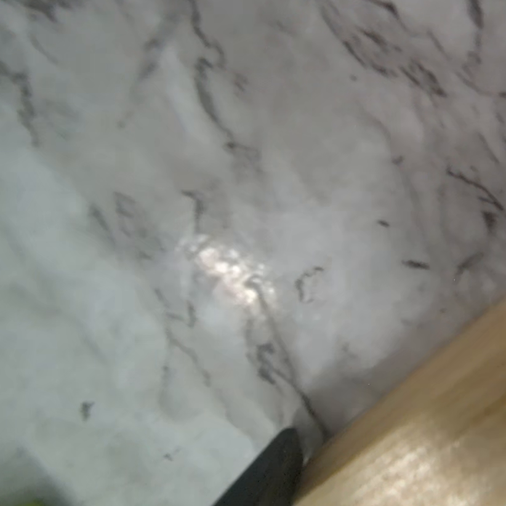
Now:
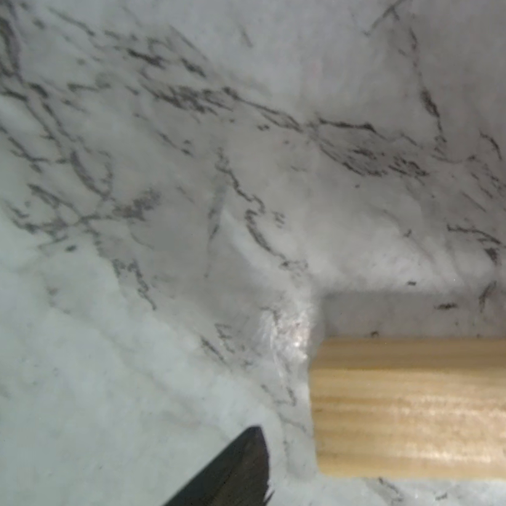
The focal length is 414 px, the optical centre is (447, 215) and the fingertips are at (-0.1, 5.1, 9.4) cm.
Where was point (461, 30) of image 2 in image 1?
out of view
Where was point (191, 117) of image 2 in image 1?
out of view
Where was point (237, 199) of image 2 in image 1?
[191, 38]
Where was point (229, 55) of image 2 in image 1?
out of view
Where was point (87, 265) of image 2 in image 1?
out of view
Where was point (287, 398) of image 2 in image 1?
[184, 315]
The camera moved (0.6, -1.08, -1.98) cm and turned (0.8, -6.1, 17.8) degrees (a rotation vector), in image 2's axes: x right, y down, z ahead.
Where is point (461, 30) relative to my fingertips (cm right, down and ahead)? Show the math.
Same point in image 1: out of view, so can't triangulate
Depth ≈ 8.9 cm
Right of the camera ≈ 0.3 cm
Down from the camera ≈ -3.7 cm
From the fingertips = (right, down, depth) − fingertips = (0.3, -3.7, 8.9) − (-0.1, 5.1, 9.4) = (0.4, -8.8, -0.5) cm
Between the fingers? no
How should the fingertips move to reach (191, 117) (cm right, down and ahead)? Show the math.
Same point in image 1: out of view, so can't triangulate
Depth ≈ 9.4 cm
Right of the camera = (x − centre x) × depth ÷ focal length = (191 − 447) × 9.4 ÷ 414 = -5.8 cm
Down from the camera = (y − centre y) × depth ÷ focal length = (117 − 215) × 9.4 ÷ 414 = -2.2 cm
From the fingertips = (right, down, depth) − fingertips = (-5.8, -2.2, 9.4) − (-0.1, 5.1, 9.4) = (-5.7, -7.3, 0.0) cm
Between the fingers? no
